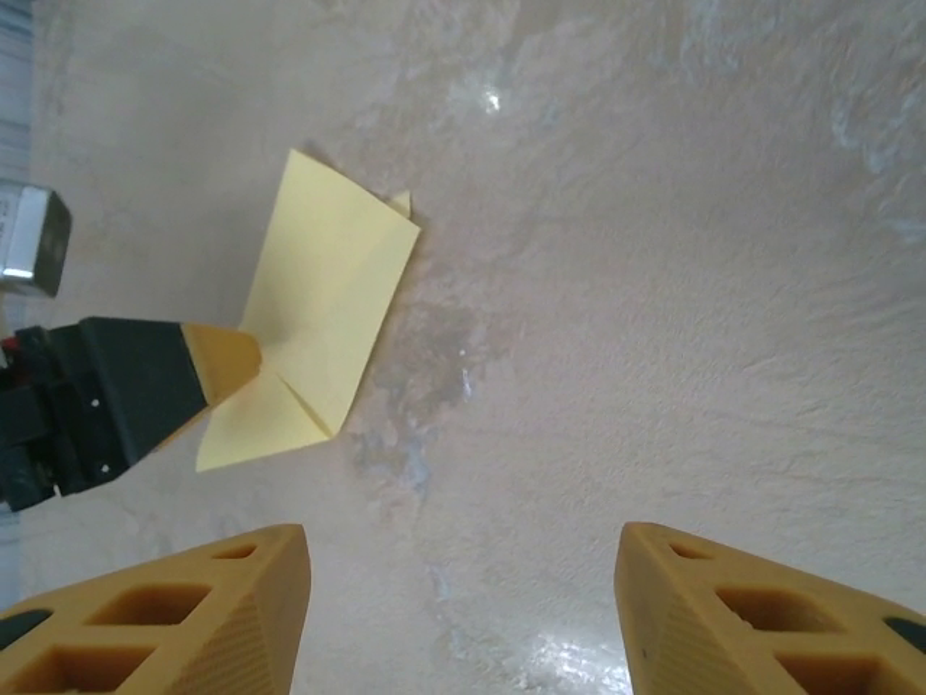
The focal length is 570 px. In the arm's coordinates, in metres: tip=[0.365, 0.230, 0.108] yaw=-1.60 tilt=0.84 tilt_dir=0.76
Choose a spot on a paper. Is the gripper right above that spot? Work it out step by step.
Paper: at (320, 290)
Where the gripper would land: (663, 480)
Offset right in the image ≈ -0.157 m
Offset up in the image ≈ 0.073 m
Image right, in the arm's axes = (cos(yaw), sin(yaw)) = (cos(-1.60), sin(-1.60)) = (-0.029, -1.000)
Image up, in the arm's axes = (-sin(yaw), cos(yaw)) = (1.000, -0.029)
Move = offset right * image right + offset up * image up = -0.157 * (-0.029, -1.000) + 0.073 * (1.000, -0.029) = (0.078, 0.155) m
New position = tip + move = (0.365, 0.230) + (0.078, 0.155) = (0.443, 0.385) m
Length of the move = sqrt(0.078^2 + 0.155^2) = 0.174 m
Lined up (within 0.02 m)? 0.174 >= 0.02, so no
